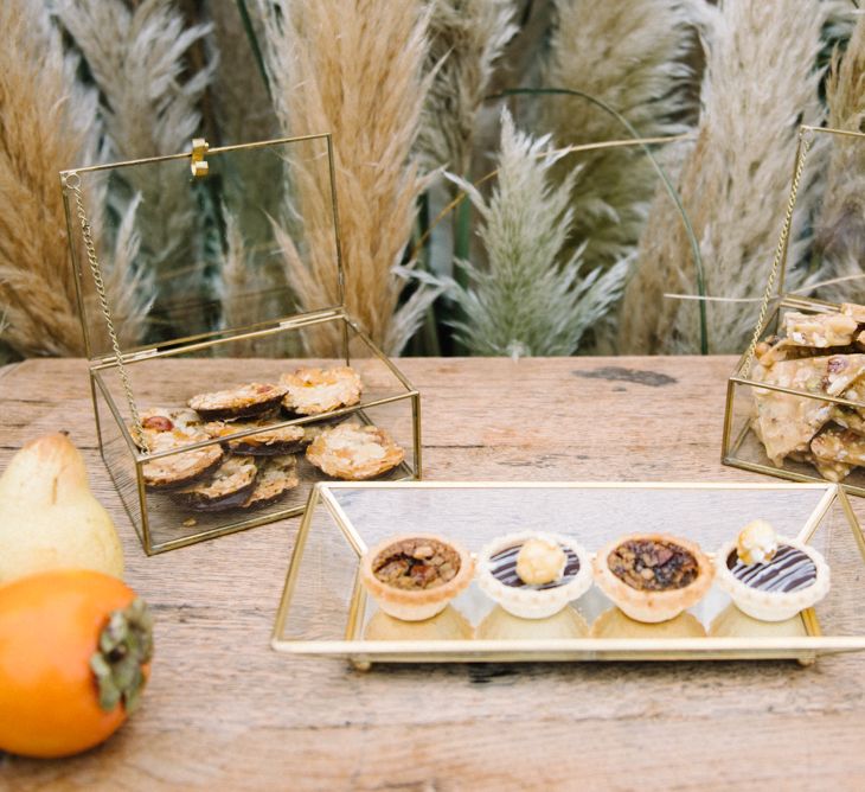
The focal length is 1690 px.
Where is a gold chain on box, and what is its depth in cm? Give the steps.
Position in the image: (104, 307)
Opposite edges: (71, 172), (145, 452)
Size in pixels = sqrt((145 - 71)^2 + (452 - 172)^2) = 290 px
Real size ≈ 13.1 cm
Depth = focal length * real size / size in pixels = 1690 * 13.1 / 290 = 76.3 cm
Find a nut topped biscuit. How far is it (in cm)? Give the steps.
Position in the image: (260, 438)
Opposite edges: (204, 429), (306, 442)
Size in pixels = sqrt((306 - 204)^2 + (442 - 429)^2) = 103 px
Real size ≈ 4.6 cm
Depth = focal length * real size / size in pixels = 1690 * 4.6 / 103 = 75.5 cm
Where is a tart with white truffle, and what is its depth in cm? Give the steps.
Position in the image: (533, 573)
Opposite edges: (478, 572), (590, 574)
Size in pixels = sqrt((590 - 478)^2 + (574 - 572)^2) = 112 px
Real size ≈ 4.5 cm
Depth = focal length * real size / size in pixels = 1690 * 4.5 / 112 = 67.9 cm
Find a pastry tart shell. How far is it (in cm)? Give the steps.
Position in the image: (653, 598)
Opposite edges: (595, 580), (711, 583)
Size in pixels = sqrt((711 - 595)^2 + (583 - 580)^2) = 116 px
Real size ≈ 4.6 cm
Depth = focal length * real size / size in pixels = 1690 * 4.6 / 116 = 67.0 cm
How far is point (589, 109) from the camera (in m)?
1.033
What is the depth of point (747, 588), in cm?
67.3
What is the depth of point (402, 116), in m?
0.910
